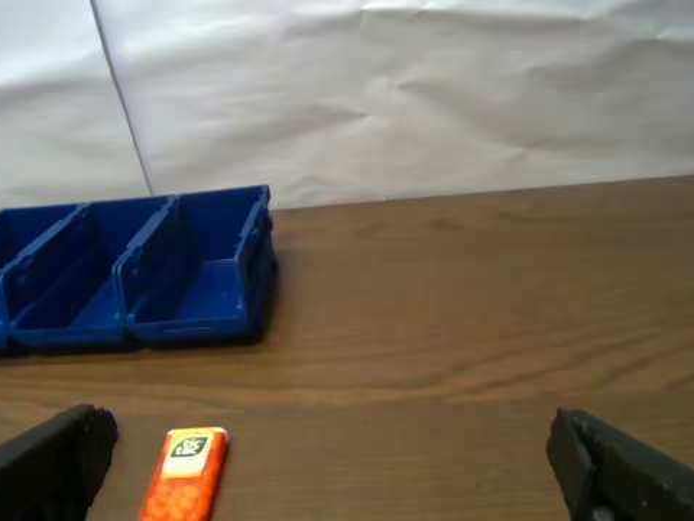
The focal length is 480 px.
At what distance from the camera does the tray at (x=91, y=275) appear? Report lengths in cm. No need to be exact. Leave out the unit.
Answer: 47
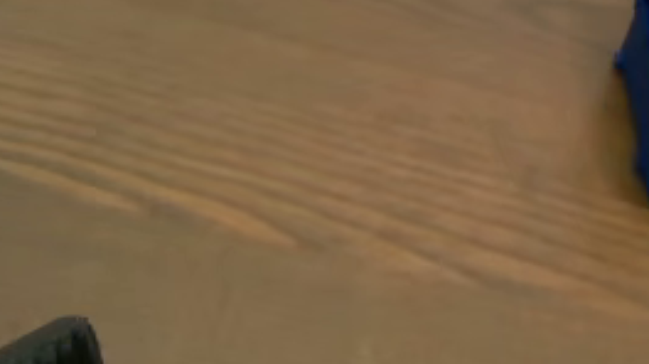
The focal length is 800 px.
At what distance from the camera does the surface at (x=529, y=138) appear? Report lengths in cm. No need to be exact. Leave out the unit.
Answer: 41
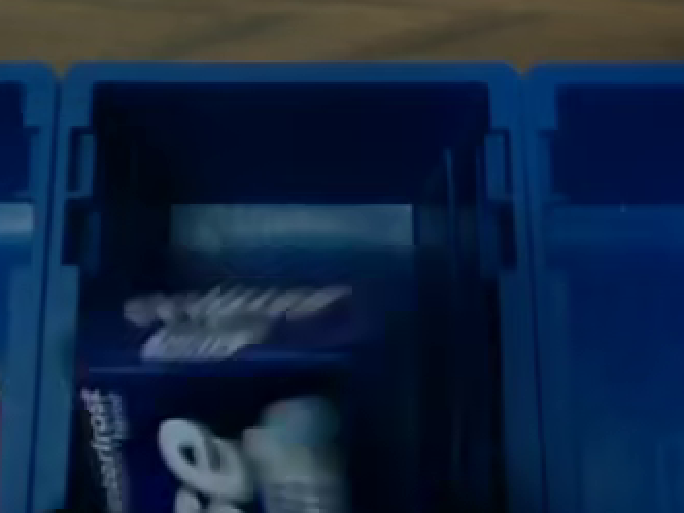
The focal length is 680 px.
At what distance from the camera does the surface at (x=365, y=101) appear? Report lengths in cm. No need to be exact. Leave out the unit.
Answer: 16
